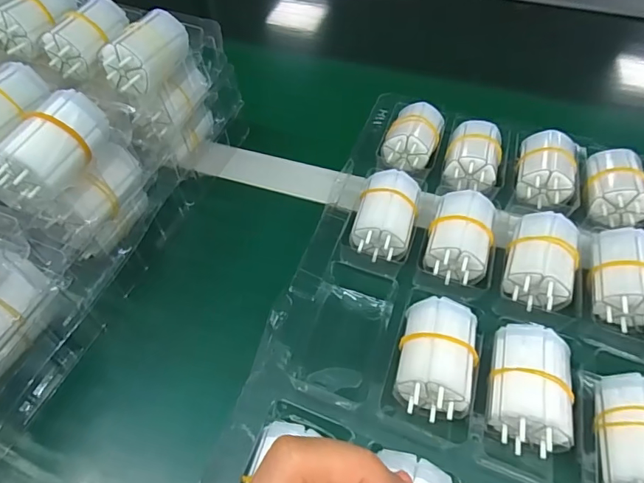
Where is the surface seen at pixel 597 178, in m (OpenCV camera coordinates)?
(0.205, -0.048, 0.370)

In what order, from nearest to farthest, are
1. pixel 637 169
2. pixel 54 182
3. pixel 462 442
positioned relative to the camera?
pixel 54 182, pixel 462 442, pixel 637 169

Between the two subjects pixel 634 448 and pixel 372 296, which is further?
pixel 372 296

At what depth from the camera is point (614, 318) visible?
12.07 inches

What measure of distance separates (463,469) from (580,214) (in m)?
0.211

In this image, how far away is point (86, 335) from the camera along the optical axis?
10.60 inches

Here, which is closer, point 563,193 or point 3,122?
point 3,122

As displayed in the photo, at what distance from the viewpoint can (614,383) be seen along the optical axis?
26.6 centimetres

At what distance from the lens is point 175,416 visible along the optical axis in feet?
0.849

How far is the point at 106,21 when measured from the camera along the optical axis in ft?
0.977

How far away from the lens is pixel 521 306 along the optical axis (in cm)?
31.2

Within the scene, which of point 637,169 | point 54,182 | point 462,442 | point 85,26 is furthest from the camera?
point 637,169

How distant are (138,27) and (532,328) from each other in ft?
0.994

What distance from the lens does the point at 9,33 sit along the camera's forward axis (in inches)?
11.52

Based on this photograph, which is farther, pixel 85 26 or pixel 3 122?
pixel 85 26

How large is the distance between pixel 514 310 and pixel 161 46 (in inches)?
11.34

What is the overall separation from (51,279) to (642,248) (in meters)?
0.357

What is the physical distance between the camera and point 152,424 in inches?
10.03

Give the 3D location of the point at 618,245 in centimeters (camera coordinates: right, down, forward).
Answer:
(18.7, 0.2, 31.7)

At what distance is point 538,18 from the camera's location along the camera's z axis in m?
1.450

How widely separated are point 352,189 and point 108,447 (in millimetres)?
236

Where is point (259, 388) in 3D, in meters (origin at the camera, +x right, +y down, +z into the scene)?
(-0.038, 0.085, 0.262)
